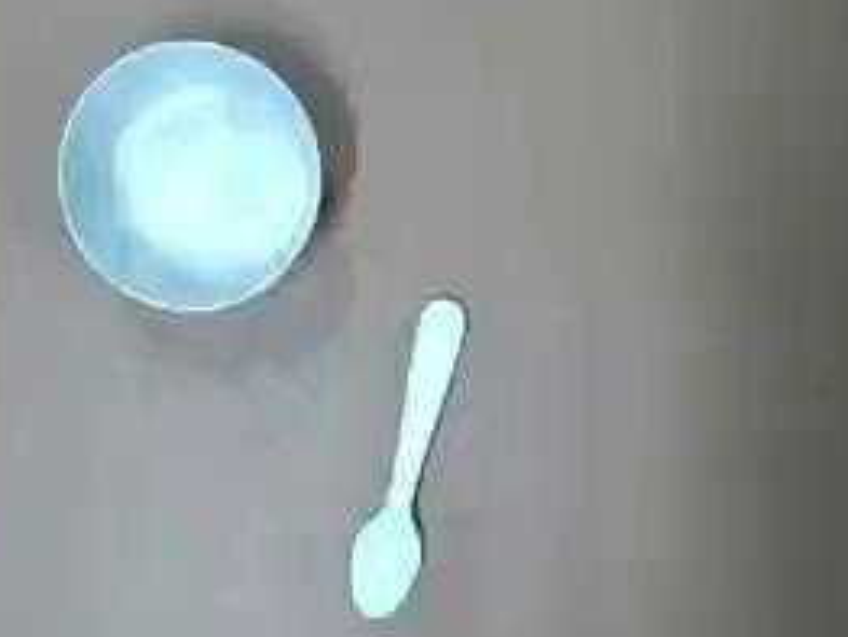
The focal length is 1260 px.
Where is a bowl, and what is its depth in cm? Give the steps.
Position in the image: (195, 169)
Endpoints: (190, 40), (190, 312)
Apparent size = 312 − 40 = 272 px
Physical size ≈ 12.3 cm
Depth = focal length × physical size ÷ apparent size = 1260 × 12.3 ÷ 272 = 57.0 cm
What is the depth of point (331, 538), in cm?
62.9
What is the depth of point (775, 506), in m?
0.612
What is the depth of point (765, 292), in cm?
59.8
